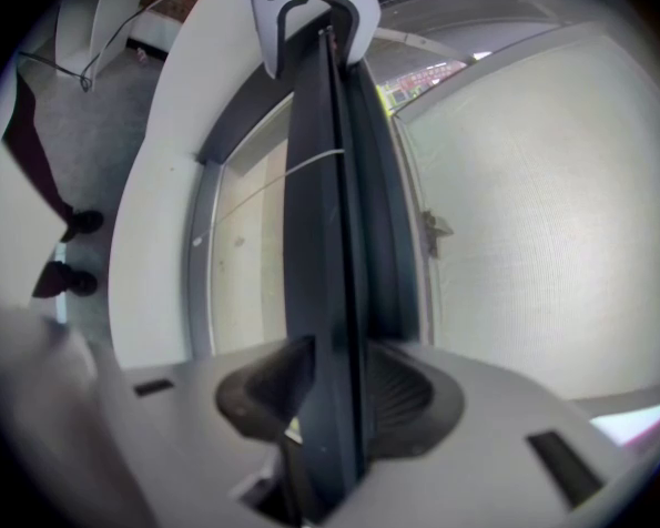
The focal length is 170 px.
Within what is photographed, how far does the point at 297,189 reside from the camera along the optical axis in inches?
6.10

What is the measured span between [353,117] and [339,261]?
14.6 cm

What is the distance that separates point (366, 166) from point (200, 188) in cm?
75.2

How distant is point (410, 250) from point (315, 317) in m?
0.090

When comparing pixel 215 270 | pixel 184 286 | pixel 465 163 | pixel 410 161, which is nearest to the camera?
pixel 465 163

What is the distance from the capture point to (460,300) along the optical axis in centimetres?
31.4

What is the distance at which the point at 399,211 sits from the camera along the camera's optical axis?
0.364 feet

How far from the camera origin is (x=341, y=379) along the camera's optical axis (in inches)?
4.58

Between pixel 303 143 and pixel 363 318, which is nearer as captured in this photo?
pixel 363 318

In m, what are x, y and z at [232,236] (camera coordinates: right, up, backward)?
(-0.410, 0.111, -0.642)

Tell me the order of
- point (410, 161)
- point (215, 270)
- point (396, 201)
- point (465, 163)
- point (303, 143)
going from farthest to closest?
1. point (215, 270)
2. point (410, 161)
3. point (465, 163)
4. point (303, 143)
5. point (396, 201)

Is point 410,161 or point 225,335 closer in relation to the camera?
point 410,161

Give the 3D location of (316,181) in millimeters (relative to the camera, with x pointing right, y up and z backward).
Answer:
(-12, 75, -141)

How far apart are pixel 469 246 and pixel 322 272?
0.357m

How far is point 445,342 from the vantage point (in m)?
0.327

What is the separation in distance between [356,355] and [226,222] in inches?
29.74

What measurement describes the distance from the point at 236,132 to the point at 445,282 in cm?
81.1

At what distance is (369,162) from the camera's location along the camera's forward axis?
12.3cm

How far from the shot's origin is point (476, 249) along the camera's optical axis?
0.288 metres

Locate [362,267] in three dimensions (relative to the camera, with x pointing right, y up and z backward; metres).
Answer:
(0.024, -0.003, -0.121)

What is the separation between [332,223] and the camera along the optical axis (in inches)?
4.96

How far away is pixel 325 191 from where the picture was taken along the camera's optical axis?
5.10 inches

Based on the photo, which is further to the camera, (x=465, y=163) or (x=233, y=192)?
(x=233, y=192)
